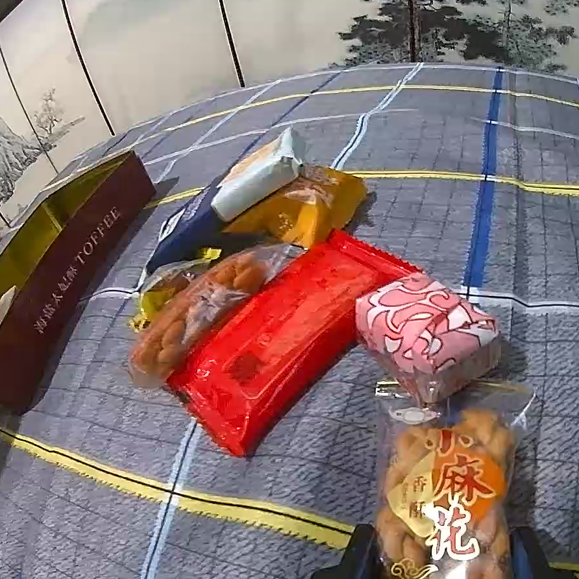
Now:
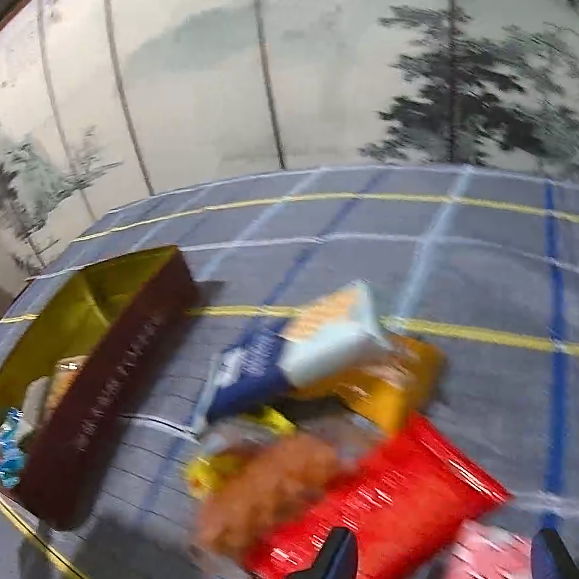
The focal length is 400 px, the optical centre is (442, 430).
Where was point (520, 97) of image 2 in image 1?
[481, 9]
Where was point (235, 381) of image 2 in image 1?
[174, 231]
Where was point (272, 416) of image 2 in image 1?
[205, 253]
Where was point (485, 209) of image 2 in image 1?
[430, 90]
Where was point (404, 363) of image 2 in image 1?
[323, 186]
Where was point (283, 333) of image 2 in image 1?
[218, 184]
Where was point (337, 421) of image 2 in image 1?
[264, 248]
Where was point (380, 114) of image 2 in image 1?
[340, 35]
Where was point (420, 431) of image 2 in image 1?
[338, 241]
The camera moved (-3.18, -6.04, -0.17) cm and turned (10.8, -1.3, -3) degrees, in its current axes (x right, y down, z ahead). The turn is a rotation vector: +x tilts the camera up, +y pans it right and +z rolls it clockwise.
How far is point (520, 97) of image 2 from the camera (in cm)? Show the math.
Match in image 1: (481, 9)
Lens distortion: too large to triangulate
Depth by eye: about 65.0 cm
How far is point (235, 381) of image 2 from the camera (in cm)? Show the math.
Match in image 1: (174, 231)
Lens distortion: too large to triangulate
Depth by eye: about 19.0 cm
